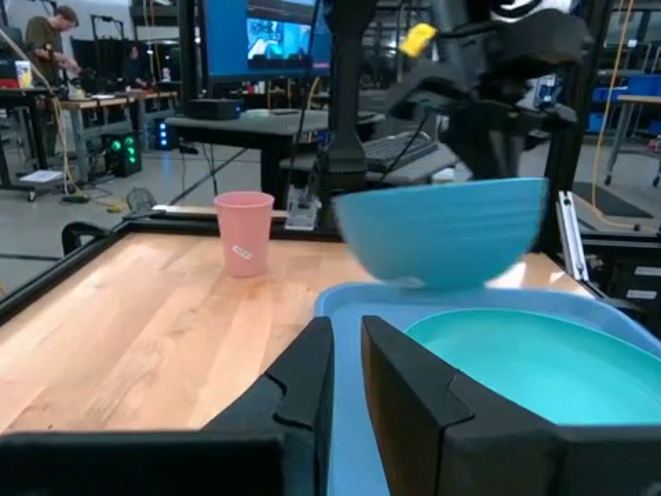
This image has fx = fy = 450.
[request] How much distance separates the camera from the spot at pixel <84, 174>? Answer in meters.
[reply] 4.414 m
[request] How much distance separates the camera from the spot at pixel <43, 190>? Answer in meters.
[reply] 4.182 m
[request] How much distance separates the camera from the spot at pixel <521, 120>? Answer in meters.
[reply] 0.392 m
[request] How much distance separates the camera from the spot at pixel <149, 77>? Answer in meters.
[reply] 4.979 m
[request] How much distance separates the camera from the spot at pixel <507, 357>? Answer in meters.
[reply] 0.471 m
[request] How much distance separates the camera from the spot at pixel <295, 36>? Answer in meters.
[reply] 1.518 m
